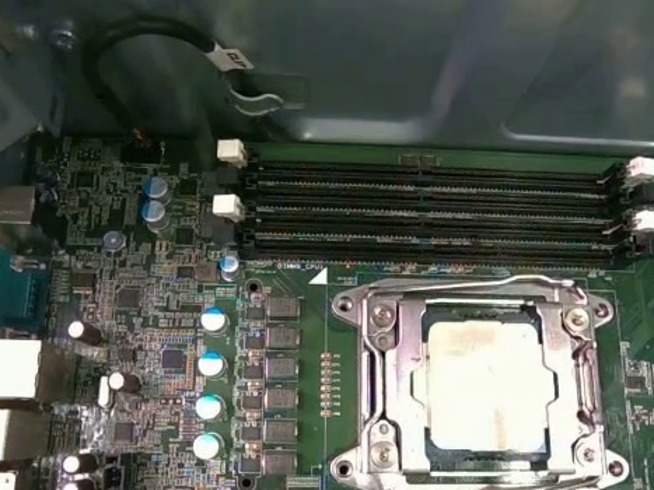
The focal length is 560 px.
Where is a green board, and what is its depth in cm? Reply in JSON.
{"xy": [171, 249], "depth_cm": 19.9}
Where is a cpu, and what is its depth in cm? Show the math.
Pixel: (486, 388)
Opposite edges: (488, 450), (491, 320)
Apparent span = sqrt((491 - 488)^2 + (450 - 320)^2) = 130 px
Real span ≈ 4.4 cm
Distance from the camera = focal length * real span / apparent span = 560 * 4.4 / 130 = 19.0 cm
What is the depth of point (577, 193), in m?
0.212
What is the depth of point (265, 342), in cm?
19.0
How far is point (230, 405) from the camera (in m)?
0.189
